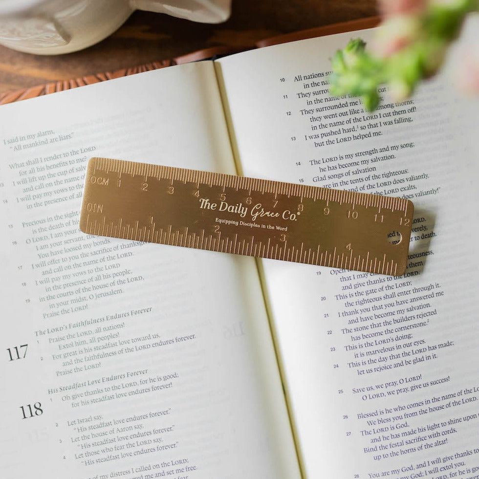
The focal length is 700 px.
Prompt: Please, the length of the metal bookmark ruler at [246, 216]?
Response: 12.4 cm, roughly.

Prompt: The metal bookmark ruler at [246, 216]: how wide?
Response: Somewhere near 2.8 cm.

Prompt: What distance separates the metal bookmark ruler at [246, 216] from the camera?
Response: Depth: 26.6 cm.

